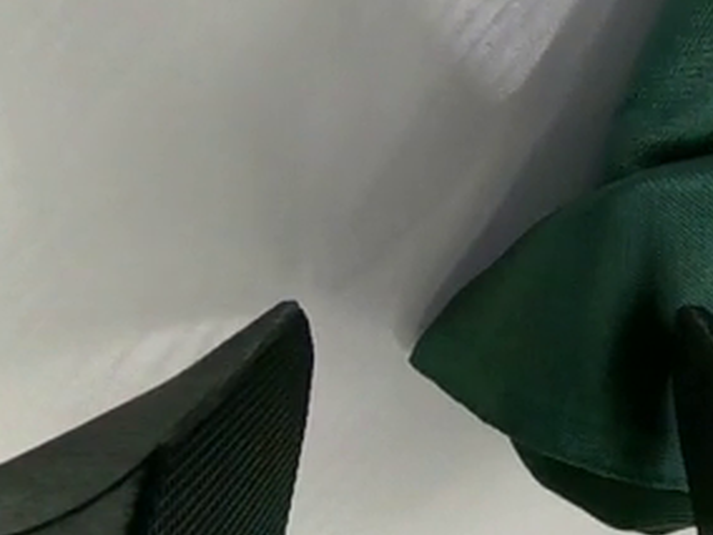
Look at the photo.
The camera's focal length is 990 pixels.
From the lens, the point at 269,159 is about 148 mm away.
The camera is separated from the point at 26,435 by 162 mm.
The distance from the camera to the point at 146,239 comes out to 150 mm.
The image puts the point at 315,393 at a depth of 169 mm.
Between the point at 199,486 and the point at 66,179, the lens is nearest to the point at 199,486.
The distance from the camera to the point at 443,3 is 141 mm.
The point at 66,179 and the point at 199,486 are 60 mm apart.
The straight-line distance between the point at 26,435 and the point at 269,159 is 58 mm.
